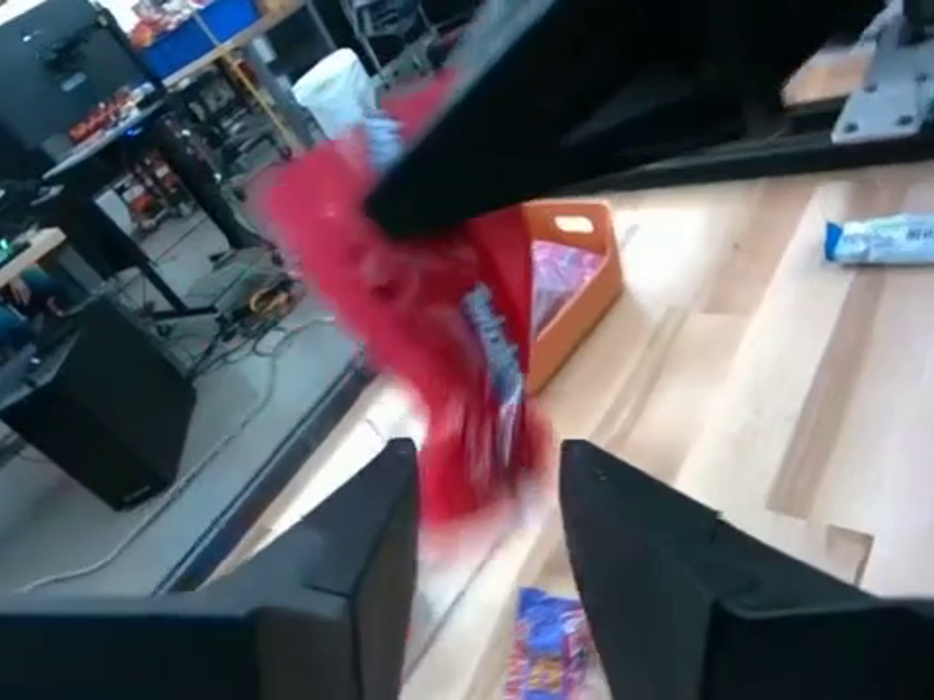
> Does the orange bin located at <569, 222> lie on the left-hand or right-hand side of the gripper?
right
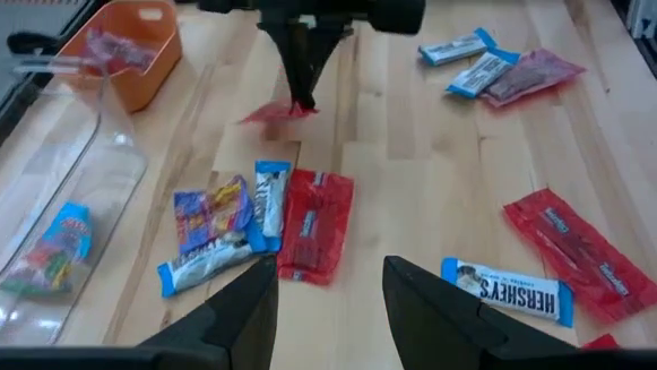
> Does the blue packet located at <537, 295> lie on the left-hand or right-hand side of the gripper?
right
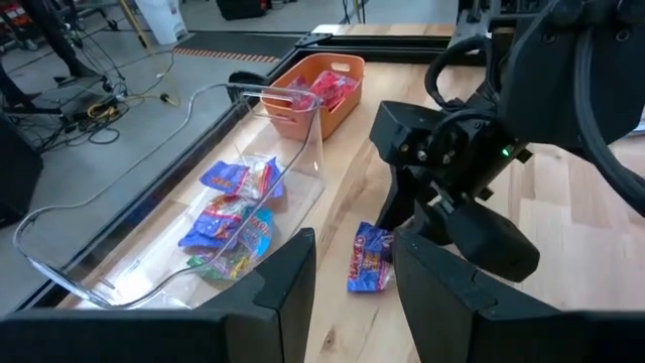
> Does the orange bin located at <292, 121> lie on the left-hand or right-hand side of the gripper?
left
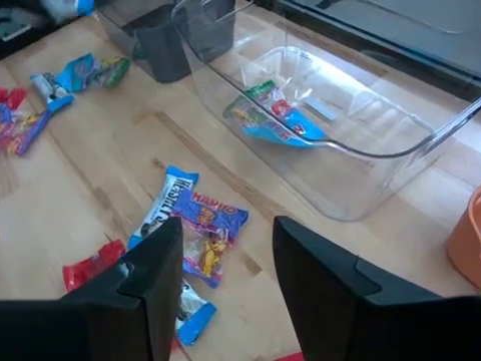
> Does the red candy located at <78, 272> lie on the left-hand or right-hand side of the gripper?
left
